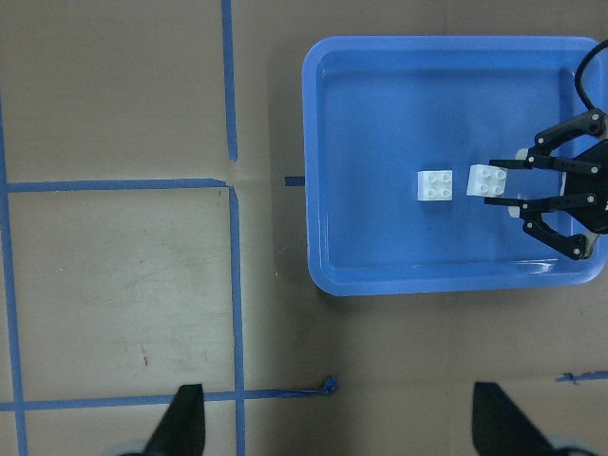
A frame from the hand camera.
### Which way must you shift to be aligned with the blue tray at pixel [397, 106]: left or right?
Right

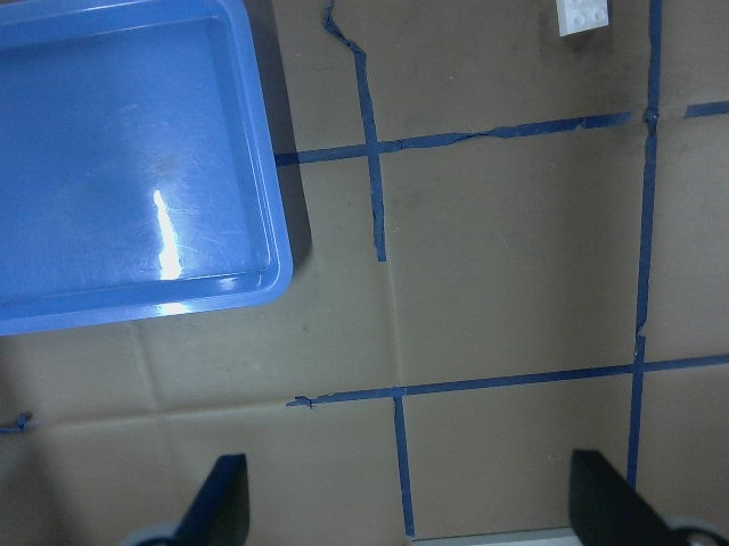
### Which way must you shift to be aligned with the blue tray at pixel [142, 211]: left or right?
Left

